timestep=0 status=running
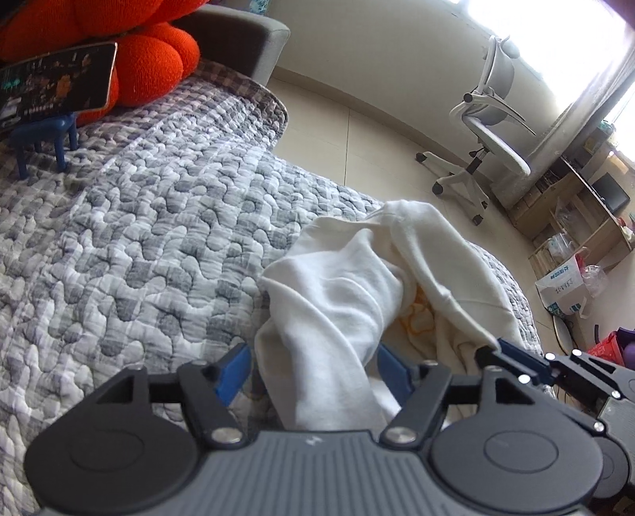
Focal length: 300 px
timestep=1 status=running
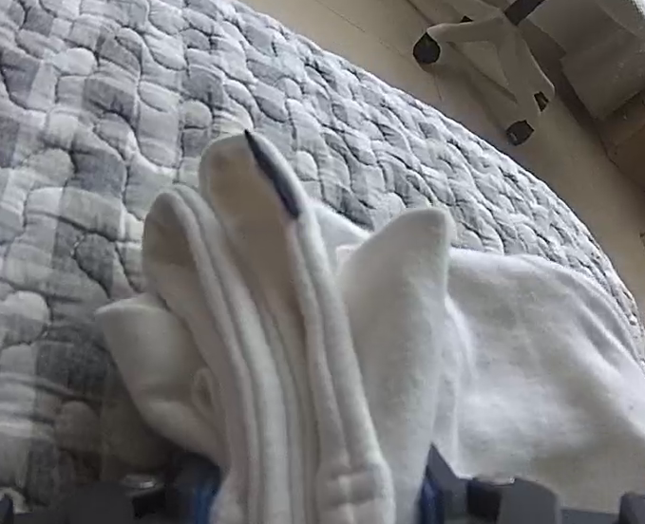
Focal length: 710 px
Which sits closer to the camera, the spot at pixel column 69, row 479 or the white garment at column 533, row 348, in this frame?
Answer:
the spot at pixel column 69, row 479
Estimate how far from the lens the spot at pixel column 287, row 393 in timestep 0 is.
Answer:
165 mm
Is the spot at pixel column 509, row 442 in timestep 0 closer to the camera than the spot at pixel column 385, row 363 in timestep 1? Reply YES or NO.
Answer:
YES
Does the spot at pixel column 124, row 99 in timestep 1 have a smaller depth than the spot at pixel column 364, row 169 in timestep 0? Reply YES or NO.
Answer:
YES
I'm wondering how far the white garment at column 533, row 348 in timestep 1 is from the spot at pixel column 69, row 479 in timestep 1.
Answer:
133 mm
